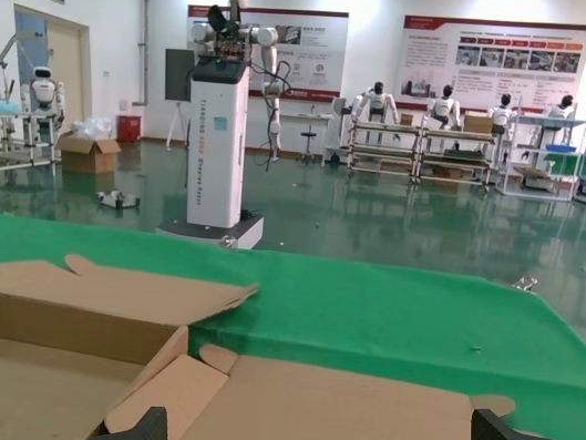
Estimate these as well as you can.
- Which is nearest the camera out of the lid @ 350,436 and the point at 85,150?
- the lid @ 350,436
- Give me the range from the camera to the point at 145,62. In metres, please.
- 6.99 meters
- camera to the point at 411,151 distance pls
In metres, please.
- 6.18 meters
- Which of these two is further from the camera: the point at 70,436, the point at 114,123?
- the point at 114,123
- In this picture, how far from the camera is the point at 421,176 in metres?
- 6.21 meters
